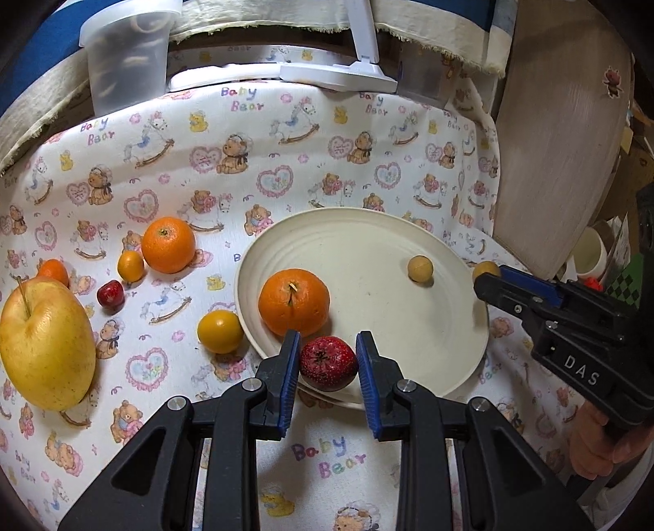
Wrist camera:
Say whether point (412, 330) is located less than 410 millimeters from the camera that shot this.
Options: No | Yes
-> Yes
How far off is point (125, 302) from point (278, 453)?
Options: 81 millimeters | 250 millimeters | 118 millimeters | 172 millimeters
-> 172 millimeters
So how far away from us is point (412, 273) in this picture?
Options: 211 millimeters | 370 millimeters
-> 211 millimeters
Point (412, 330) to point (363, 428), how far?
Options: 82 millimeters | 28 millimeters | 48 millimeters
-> 82 millimeters
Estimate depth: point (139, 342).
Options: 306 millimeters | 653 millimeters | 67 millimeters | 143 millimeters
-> 143 millimeters
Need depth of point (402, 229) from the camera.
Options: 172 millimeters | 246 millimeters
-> 246 millimeters
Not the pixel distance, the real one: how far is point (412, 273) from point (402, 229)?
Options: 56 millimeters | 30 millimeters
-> 56 millimeters
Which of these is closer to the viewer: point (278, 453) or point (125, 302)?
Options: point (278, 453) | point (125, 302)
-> point (278, 453)
